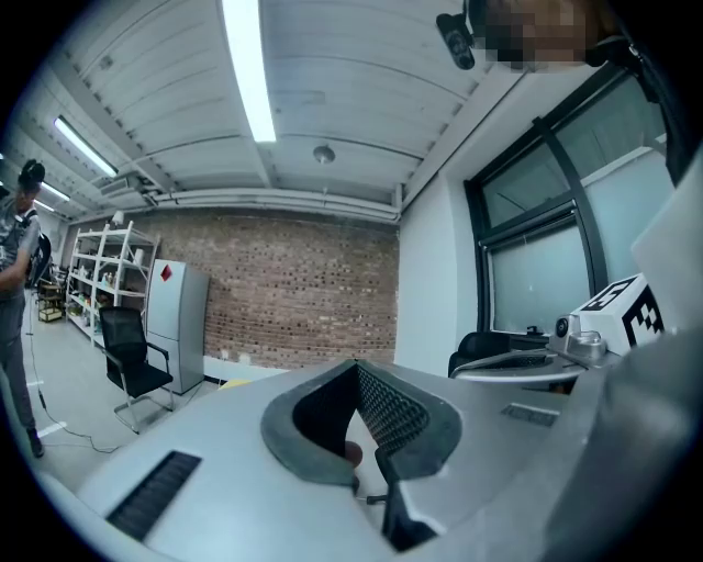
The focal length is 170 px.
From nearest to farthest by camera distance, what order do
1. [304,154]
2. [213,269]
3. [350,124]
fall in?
[350,124] → [304,154] → [213,269]

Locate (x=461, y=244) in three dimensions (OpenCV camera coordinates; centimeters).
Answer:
(90.6, -28.6, 121.6)

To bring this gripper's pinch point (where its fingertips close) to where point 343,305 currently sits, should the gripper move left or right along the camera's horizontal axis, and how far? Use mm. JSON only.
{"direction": "left", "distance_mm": 124}

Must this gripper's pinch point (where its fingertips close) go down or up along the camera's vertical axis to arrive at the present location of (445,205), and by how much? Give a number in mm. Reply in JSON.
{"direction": "up", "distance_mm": 724}

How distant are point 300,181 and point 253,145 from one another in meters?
0.85

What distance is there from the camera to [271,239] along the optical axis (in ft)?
6.63

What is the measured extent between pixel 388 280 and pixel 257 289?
1706 mm

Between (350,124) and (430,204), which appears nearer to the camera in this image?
(350,124)

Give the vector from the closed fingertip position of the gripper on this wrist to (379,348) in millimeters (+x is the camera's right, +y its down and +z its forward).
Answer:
(348, 871, 1963)

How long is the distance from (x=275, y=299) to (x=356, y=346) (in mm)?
1181

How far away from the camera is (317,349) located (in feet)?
6.36

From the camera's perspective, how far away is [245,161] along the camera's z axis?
155.1cm

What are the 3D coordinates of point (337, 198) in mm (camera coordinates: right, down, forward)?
(-171, -939, 1814)

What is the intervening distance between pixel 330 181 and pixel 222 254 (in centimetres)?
172.9

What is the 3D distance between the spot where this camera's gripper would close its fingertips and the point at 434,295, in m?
1.53

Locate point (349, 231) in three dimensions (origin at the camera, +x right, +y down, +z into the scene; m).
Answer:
(-0.036, -0.657, 2.232)

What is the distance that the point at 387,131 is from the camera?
1.21 m

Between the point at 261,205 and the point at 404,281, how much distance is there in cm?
212.3

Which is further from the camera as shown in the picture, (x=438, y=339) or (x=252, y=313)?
(x=252, y=313)

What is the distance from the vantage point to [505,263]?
104.2cm

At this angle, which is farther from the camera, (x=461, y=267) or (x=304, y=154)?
(x=304, y=154)

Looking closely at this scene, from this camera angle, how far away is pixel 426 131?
113.5 centimetres

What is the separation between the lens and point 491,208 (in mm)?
1248

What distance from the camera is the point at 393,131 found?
120.1 centimetres

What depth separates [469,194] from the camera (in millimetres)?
1321

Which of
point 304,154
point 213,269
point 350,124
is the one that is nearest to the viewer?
point 350,124

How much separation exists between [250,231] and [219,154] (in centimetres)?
105.9
